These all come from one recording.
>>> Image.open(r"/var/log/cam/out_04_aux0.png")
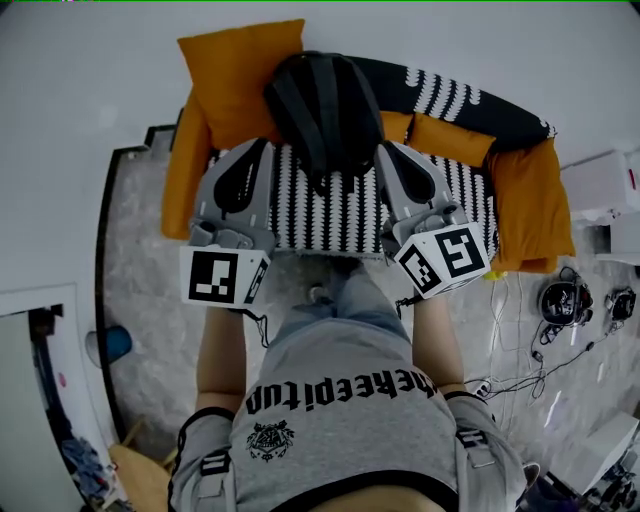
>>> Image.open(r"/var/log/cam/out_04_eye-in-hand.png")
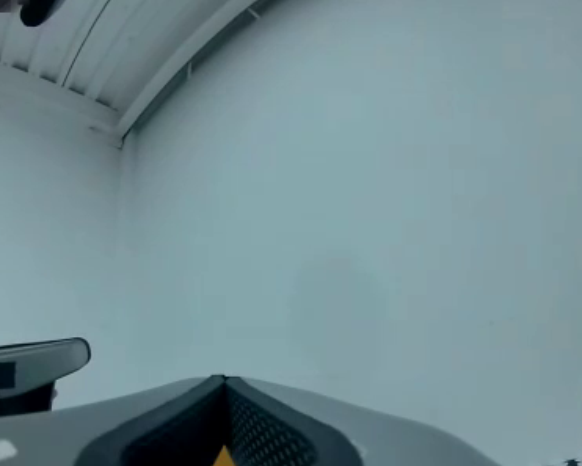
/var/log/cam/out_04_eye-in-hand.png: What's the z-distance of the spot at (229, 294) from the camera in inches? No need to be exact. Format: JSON {"value_in": 31}
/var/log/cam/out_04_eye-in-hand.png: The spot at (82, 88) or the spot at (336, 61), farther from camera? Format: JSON {"value": "spot at (82, 88)"}
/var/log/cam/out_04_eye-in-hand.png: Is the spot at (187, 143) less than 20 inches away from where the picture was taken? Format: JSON {"value": false}
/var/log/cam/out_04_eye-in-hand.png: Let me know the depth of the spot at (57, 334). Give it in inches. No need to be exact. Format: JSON {"value_in": 29}
